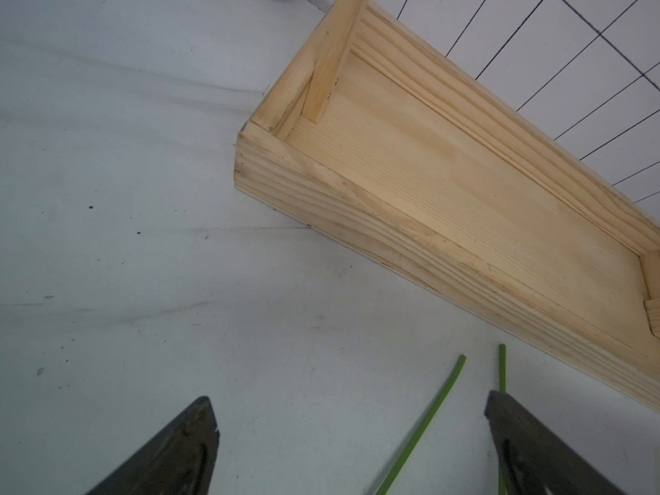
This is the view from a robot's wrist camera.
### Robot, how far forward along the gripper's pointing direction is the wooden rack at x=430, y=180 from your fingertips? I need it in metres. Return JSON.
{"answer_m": 0.226}

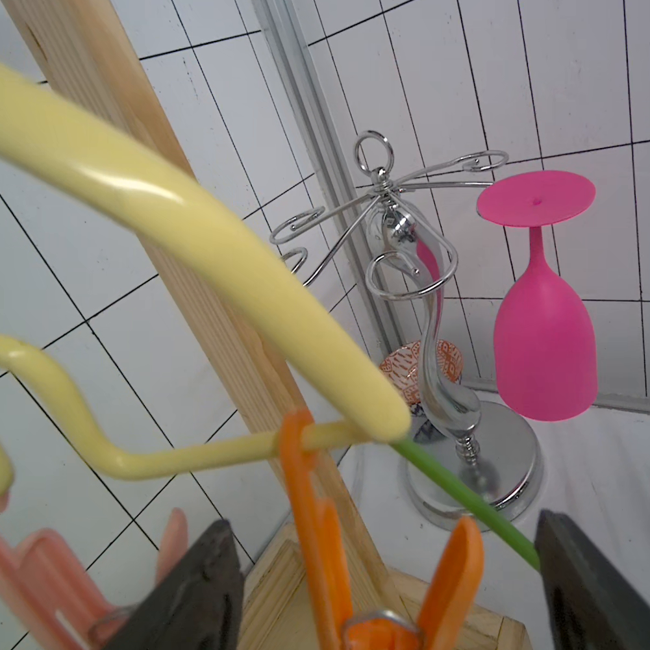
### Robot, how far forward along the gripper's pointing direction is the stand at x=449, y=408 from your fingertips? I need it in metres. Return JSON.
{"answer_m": 0.257}

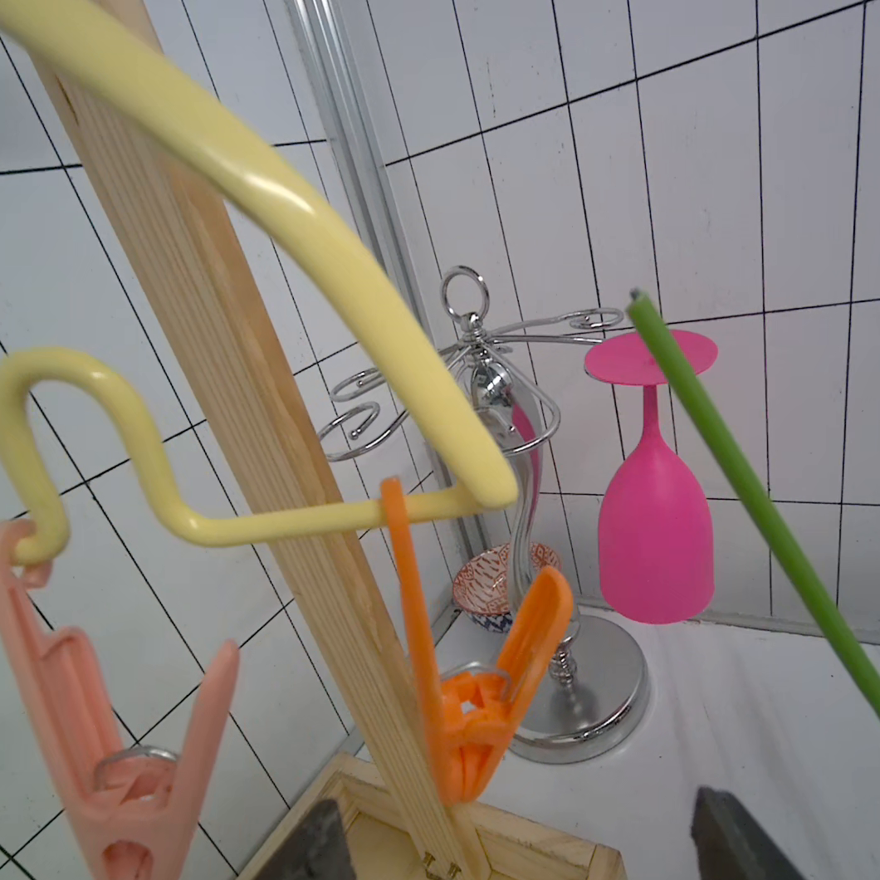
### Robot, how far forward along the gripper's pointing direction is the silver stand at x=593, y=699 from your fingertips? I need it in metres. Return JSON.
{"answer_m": 0.276}

